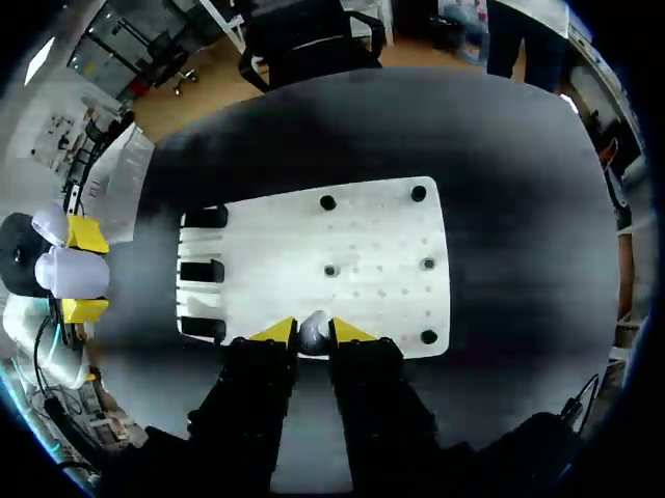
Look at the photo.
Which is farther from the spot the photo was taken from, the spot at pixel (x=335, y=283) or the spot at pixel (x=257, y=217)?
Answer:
spot at pixel (x=257, y=217)
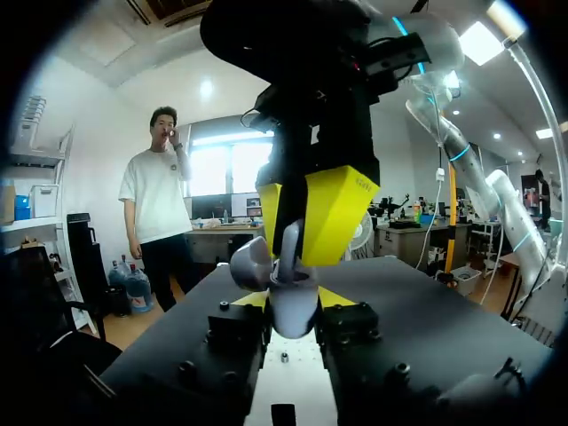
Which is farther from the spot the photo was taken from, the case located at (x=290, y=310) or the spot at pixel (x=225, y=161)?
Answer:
spot at pixel (x=225, y=161)
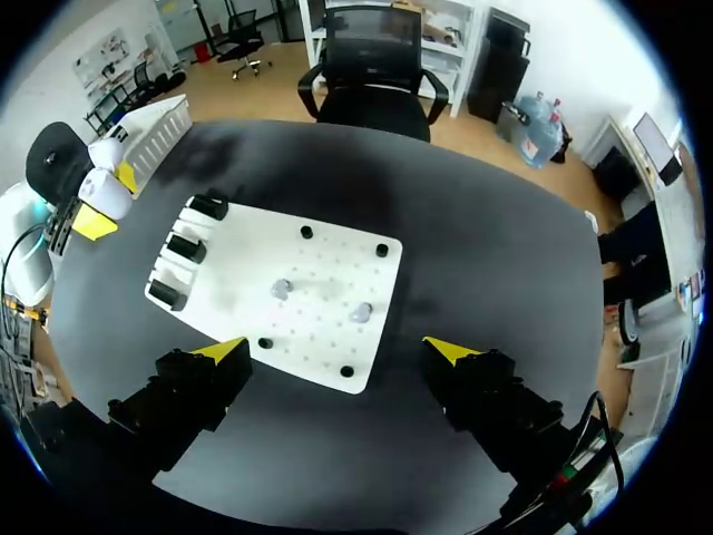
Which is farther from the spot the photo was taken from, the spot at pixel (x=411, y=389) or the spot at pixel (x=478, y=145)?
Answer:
spot at pixel (x=478, y=145)
